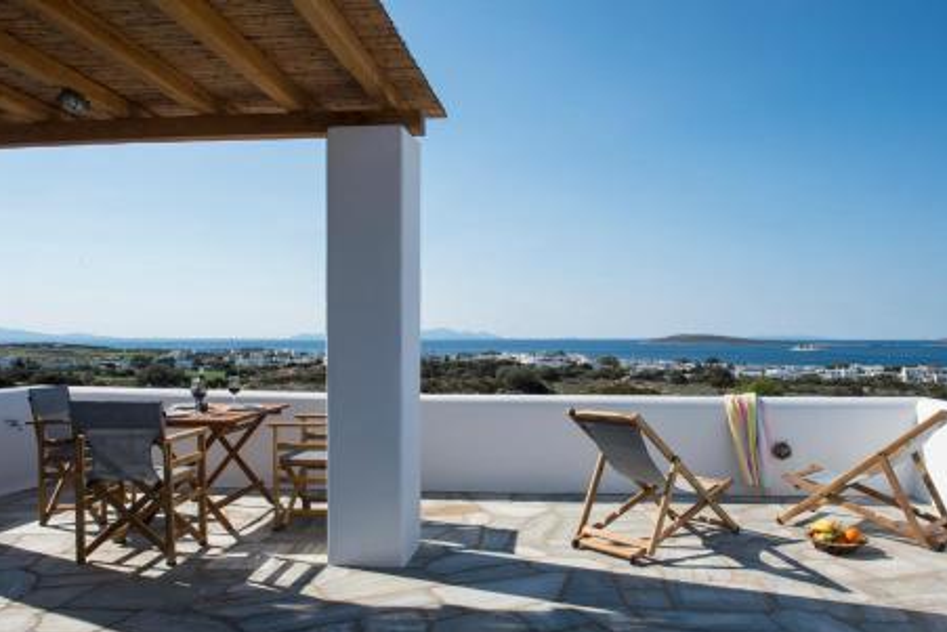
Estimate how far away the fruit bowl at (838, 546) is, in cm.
423.4
